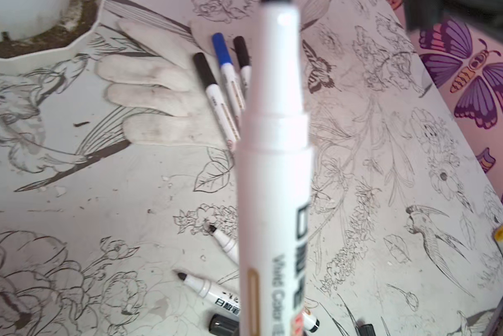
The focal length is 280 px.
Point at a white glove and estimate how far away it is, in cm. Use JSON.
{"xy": [156, 83], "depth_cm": 25.4}
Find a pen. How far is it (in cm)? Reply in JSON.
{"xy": [275, 151], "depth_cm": 4.4}
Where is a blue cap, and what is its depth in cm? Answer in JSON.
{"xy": [220, 45], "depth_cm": 29.1}
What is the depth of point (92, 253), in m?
0.19
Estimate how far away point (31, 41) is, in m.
0.21
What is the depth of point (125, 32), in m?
0.25
